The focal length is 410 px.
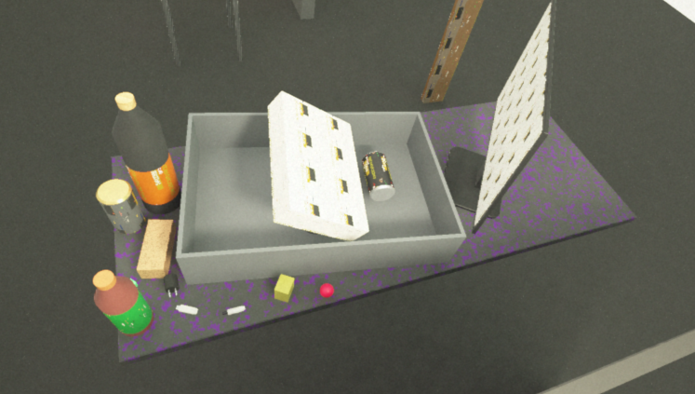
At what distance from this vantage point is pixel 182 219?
0.83 m

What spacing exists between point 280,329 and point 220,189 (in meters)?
0.86

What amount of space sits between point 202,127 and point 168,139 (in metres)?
1.31

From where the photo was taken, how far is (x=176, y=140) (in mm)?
2198

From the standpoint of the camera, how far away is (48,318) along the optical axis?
1.58m

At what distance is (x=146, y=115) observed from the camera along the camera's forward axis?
0.79 m

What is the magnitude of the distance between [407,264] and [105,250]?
4.730ft

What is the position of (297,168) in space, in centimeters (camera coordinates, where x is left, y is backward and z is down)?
(9.9, -81.2, -5.7)

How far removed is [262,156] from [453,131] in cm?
59.2

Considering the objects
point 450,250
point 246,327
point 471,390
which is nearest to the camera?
point 246,327

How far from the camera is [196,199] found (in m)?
1.00

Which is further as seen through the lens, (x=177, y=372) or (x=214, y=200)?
(x=177, y=372)

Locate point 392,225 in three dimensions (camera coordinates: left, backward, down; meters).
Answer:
(-0.113, -1.030, 0.073)

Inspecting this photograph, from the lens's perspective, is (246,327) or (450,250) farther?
(450,250)

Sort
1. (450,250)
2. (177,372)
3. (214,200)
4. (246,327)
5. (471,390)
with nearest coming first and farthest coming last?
(246,327)
(450,250)
(214,200)
(177,372)
(471,390)

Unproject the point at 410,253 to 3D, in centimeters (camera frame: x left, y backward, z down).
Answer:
(-14.3, -92.1, 12.8)

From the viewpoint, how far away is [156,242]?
875 millimetres

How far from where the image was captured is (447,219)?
3.159ft

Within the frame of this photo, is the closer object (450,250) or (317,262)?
(317,262)

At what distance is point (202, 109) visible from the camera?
7.746ft

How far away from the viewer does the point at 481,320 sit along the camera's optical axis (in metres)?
1.82

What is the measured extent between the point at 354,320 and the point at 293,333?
10.23 inches

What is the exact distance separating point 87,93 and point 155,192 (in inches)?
72.75
